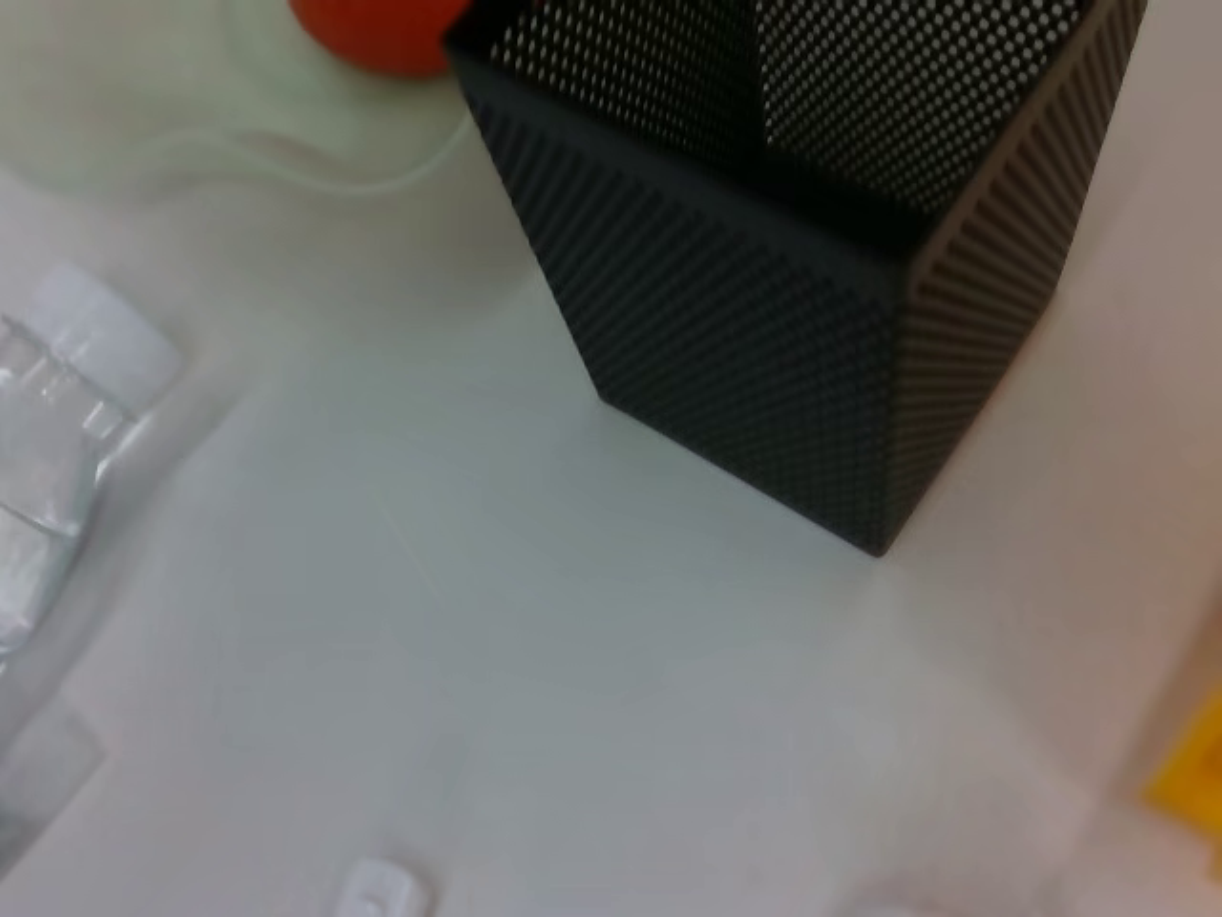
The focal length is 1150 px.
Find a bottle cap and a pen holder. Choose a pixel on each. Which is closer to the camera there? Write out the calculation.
Bottle cap: at (96, 337), depth ≈ 29.1 cm
Pen holder: at (764, 289), depth ≈ 16.6 cm
Compare the depths: 16.6 < 29.1
Closer: pen holder
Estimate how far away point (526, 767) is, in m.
0.230
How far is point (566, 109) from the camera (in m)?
0.155
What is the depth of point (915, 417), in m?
0.188
